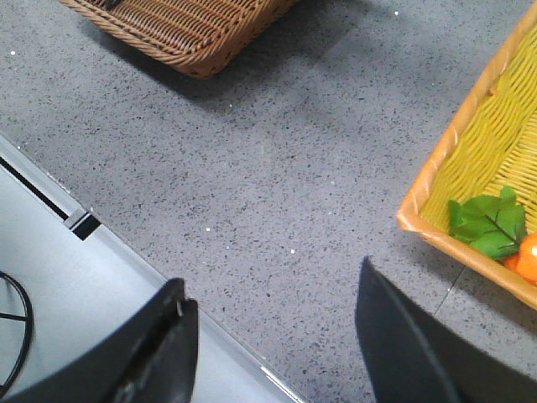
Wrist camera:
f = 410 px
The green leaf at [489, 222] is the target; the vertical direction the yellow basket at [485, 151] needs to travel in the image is down.
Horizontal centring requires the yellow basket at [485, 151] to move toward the left.
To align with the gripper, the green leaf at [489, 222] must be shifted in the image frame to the left.
